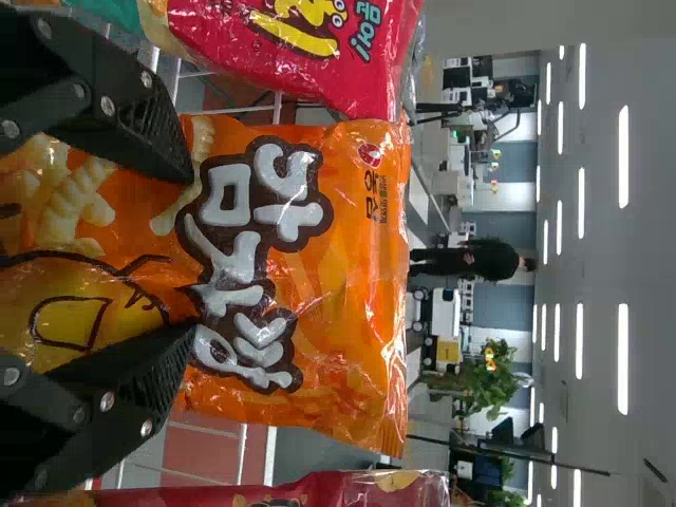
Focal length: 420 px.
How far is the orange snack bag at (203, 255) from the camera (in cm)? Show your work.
Physical size ≈ 12.4 cm
Endpoints: (201, 411), (205, 116)
Size in pixels = √((205 − 201)² + (411 − 116)²) = 295 px
Distance from the camera = focal length × physical size / size in pixels = 420 × 12.4 / 295 = 17.7 cm
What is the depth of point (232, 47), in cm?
19.3
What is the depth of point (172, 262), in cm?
16.2
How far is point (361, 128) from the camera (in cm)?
17.7
